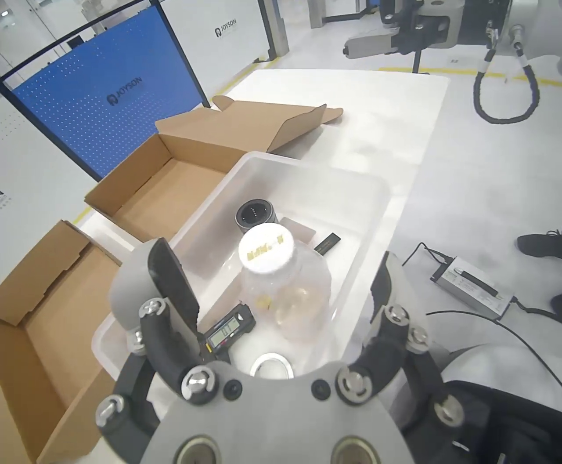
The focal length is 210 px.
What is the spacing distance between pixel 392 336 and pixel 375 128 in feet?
1.493

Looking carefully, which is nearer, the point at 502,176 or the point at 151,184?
the point at 151,184

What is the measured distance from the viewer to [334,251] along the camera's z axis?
11.61 inches

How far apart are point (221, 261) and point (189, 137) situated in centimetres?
28.5

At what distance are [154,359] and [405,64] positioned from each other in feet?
9.558

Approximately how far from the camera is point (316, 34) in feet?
9.672

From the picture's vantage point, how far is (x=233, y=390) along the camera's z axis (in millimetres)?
61

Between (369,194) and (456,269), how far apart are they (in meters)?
0.880

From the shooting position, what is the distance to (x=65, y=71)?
1.408m

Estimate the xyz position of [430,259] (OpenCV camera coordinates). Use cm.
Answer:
(70.9, 8.7, 94.7)

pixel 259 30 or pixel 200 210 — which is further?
pixel 259 30

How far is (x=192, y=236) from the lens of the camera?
25.1 cm

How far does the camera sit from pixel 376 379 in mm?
63

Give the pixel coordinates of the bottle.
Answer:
(303,302)

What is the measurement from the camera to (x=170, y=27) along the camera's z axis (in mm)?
1813

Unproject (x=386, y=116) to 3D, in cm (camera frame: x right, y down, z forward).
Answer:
(22.8, -25.9, 42.6)

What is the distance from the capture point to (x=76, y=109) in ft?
5.125

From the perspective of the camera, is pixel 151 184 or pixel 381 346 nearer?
pixel 381 346
